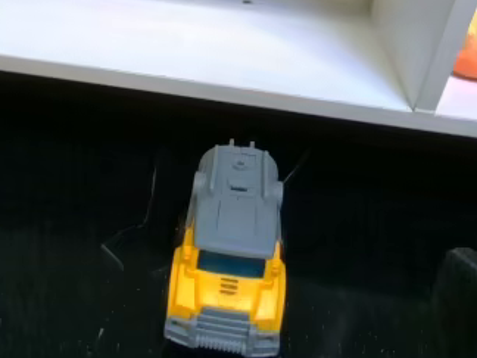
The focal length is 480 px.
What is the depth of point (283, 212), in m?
0.333
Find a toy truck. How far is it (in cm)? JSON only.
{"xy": [228, 270], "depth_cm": 22.3}
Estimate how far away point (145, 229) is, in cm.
31.2
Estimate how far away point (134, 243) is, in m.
0.301
